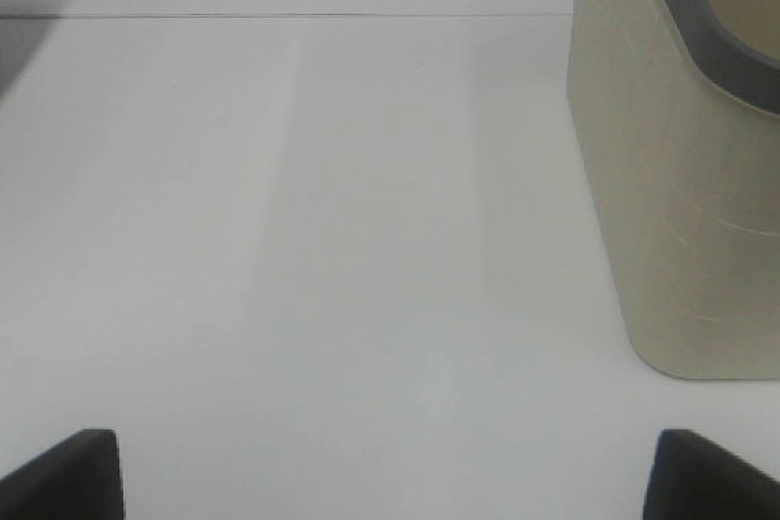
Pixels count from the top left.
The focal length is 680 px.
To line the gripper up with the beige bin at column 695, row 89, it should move 132mm right and 51mm up.
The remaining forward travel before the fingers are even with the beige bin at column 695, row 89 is 193mm.
